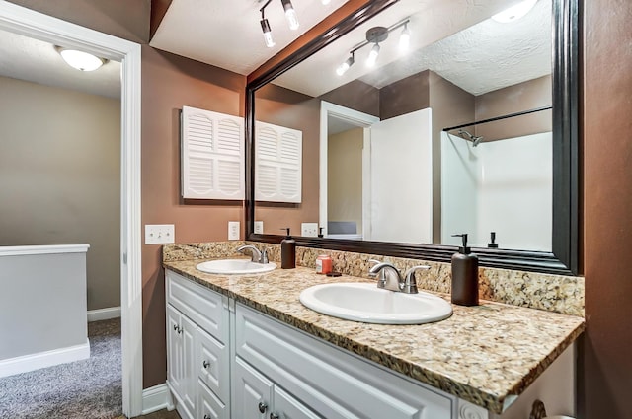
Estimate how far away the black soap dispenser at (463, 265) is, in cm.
96.1
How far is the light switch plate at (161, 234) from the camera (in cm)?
188.6
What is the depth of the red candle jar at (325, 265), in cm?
153.0
